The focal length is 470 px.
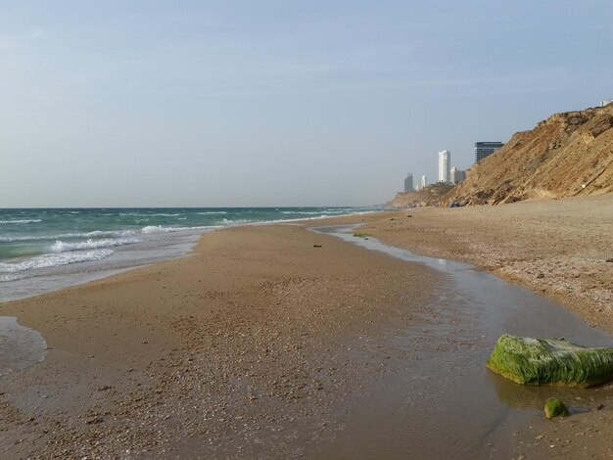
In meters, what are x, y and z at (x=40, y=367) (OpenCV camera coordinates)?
(-3.27, 1.69, 5.79)

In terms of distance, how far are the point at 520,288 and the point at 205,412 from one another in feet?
25.8

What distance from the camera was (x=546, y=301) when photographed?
8617mm

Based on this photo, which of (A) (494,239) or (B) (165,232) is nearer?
(A) (494,239)

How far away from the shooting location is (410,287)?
10539 millimetres

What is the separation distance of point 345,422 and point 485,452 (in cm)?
118

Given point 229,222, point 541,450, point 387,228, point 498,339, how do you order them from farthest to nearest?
point 229,222 > point 387,228 > point 498,339 > point 541,450

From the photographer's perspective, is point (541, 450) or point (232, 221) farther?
point (232, 221)

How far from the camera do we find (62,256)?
1864 centimetres

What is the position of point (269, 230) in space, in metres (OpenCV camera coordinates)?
(-2.55, 0.03, 32.72)

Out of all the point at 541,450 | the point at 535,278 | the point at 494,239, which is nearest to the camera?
the point at 541,450

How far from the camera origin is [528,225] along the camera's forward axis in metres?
23.2

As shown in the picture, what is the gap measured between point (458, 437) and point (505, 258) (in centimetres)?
1106

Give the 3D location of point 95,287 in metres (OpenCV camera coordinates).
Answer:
(-4.96, 1.35, 11.06)

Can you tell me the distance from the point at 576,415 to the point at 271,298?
6255 mm

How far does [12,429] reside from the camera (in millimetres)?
4168

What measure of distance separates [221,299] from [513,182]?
171 feet

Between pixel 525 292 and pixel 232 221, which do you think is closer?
pixel 525 292

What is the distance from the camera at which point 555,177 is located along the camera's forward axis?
146 feet

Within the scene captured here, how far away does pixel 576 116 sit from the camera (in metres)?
57.0

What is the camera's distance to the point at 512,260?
13320 millimetres

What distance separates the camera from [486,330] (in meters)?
7.04

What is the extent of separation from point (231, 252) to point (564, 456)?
1586 cm
